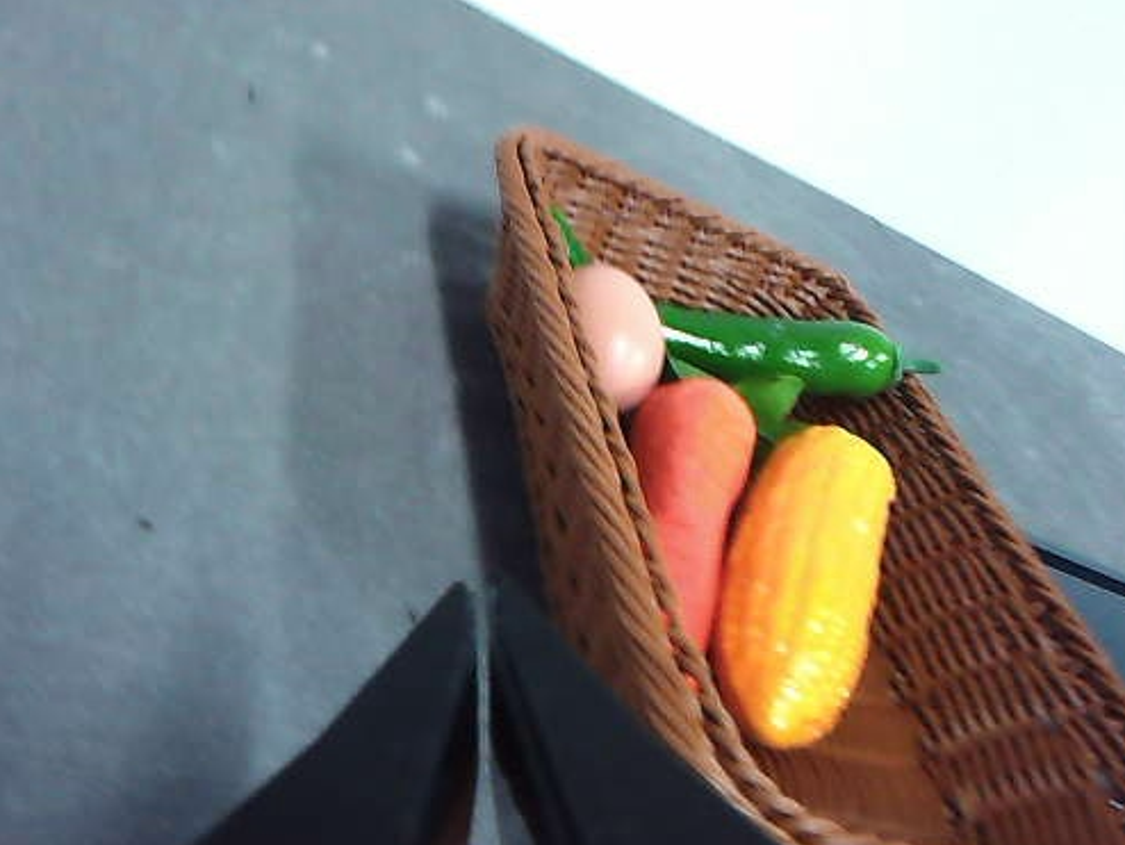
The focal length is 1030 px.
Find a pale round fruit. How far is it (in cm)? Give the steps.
Pixel: (618, 335)
Opposite edges: (597, 263), (646, 398)
Size in the image = √((646 − 597)² + (398 − 263)²) = 144 px
Actual size ≈ 5.3 cm
Depth = focal length × actual size / size in the image = 1030 × 5.3 / 144 = 37.9 cm
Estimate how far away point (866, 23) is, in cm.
74.5
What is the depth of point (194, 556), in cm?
25.9
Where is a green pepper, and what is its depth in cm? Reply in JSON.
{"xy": [784, 354], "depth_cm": 41.8}
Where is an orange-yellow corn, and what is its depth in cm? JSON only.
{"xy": [805, 584], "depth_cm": 29.2}
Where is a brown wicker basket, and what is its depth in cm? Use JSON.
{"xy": [1014, 679], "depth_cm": 33.6}
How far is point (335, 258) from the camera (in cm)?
39.1
